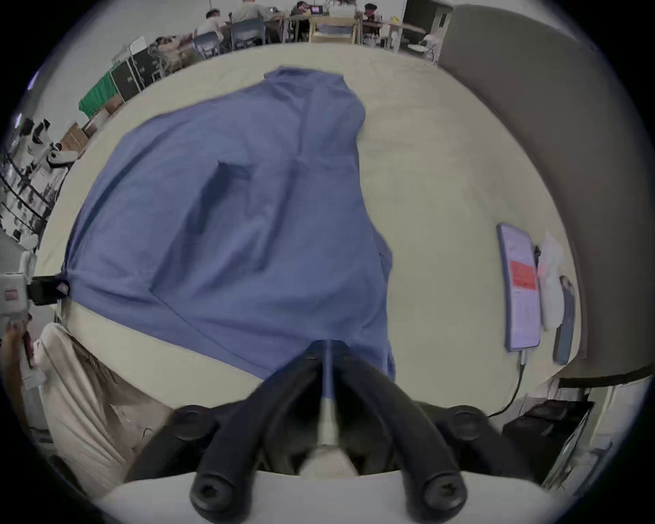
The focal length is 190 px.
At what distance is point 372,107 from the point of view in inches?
10.48

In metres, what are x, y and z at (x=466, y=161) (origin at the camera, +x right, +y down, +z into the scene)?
(0.223, -0.162, 0.232)

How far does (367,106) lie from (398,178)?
0.183m

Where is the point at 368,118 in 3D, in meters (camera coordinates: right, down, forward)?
(0.067, -0.229, 0.250)

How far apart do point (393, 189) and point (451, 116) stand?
0.318 m

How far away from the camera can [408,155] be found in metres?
0.224

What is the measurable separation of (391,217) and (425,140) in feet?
0.561

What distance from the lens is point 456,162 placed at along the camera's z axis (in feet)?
0.749

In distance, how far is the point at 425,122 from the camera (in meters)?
0.263

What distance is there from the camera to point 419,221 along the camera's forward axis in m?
0.200

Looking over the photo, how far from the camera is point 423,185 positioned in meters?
0.213

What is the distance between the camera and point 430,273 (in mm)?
183

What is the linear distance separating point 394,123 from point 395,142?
0.058 metres

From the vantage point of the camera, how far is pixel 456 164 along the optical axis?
227mm

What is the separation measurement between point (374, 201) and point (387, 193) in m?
0.021

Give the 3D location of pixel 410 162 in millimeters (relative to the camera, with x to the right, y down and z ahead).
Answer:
(111, -132, 220)

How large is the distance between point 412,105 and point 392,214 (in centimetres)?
29.7

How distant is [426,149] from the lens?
9.10 inches
